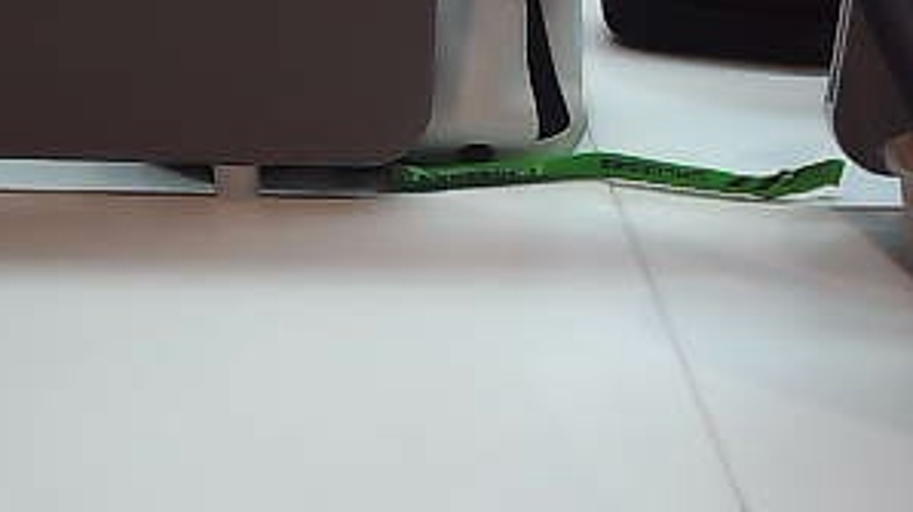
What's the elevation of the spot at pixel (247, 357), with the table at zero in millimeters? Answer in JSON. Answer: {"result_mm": 0}
